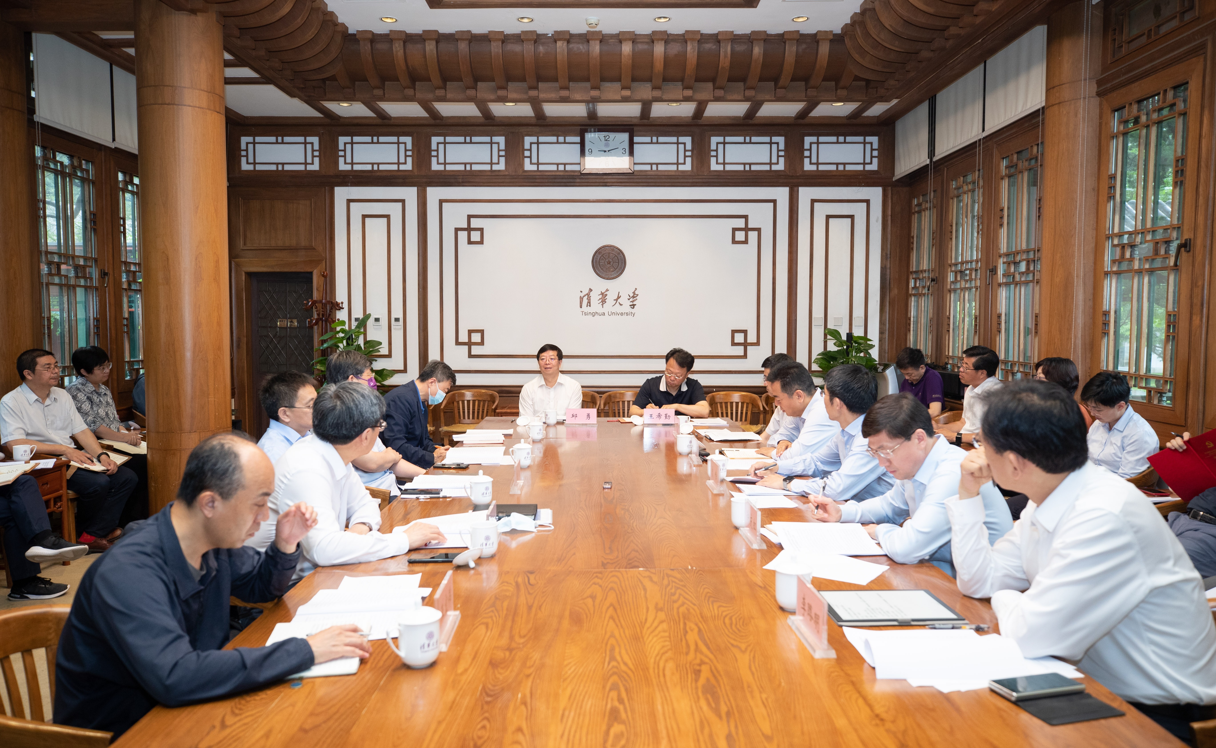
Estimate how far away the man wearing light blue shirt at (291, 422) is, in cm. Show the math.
Endpoints: (275, 373), (273, 463)
Physical span ≈ 35.5 cm
Span in pixels = √((275 − 273)² + (463 − 373)²) = 90 px
Focal length ≈ 780 px
Depth = focal length × physical span ÷ span in pixels = 780 × 35.5 ÷ 90 = 307.7 cm
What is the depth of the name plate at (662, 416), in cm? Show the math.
Endpoints: (643, 417), (676, 417)
Physical span ≈ 23.8 cm
Span in pixels = 676 − 643 = 33 px
Depth = focal length × physical span ÷ span in pixels = 780 × 23.8 ÷ 33 = 562.5 cm
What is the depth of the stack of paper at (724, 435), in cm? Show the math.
Endpoints: (703, 435), (758, 435)
Physical span ≈ 33.8 cm
Span in pixels = 758 − 703 = 55 px
Depth = focal length × physical span ÷ span in pixels = 780 × 33.8 ÷ 55 = 479.3 cm
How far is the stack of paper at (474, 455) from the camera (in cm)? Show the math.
Endpoints: (445, 456), (503, 455)
Physical span ≈ 30.0 cm
Span in pixels = √((503 − 445)² + (456 − 455)²) = 58 px
Depth = focal length × physical span ÷ span in pixels = 780 × 30.0 ÷ 58 = 403.4 cm
